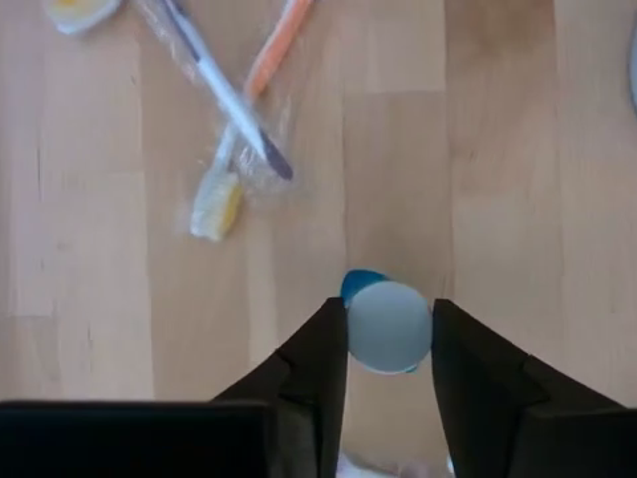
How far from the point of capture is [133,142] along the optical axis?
19.9 cm

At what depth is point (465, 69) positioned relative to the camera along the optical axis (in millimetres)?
178

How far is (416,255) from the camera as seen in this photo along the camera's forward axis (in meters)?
0.183

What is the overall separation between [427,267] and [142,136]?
14.0cm

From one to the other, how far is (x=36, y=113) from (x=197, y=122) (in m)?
0.077

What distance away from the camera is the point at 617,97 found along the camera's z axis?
0.170 m

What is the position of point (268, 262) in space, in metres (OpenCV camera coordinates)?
(-0.022, 0.010, 0.192)

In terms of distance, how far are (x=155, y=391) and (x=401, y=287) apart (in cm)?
14.6

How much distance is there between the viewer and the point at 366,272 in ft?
0.600

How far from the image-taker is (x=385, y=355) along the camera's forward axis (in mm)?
102

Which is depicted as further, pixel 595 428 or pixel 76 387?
pixel 76 387

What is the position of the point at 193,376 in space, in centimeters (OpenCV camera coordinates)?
(-5.6, 6.2, 19.7)

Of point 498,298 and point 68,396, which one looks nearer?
point 498,298

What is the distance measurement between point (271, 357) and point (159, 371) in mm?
148

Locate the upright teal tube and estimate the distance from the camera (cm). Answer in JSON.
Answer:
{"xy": [384, 325], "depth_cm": 10.3}

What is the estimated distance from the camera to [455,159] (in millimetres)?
180

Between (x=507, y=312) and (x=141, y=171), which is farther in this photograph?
(x=141, y=171)

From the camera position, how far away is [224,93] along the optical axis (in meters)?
0.177
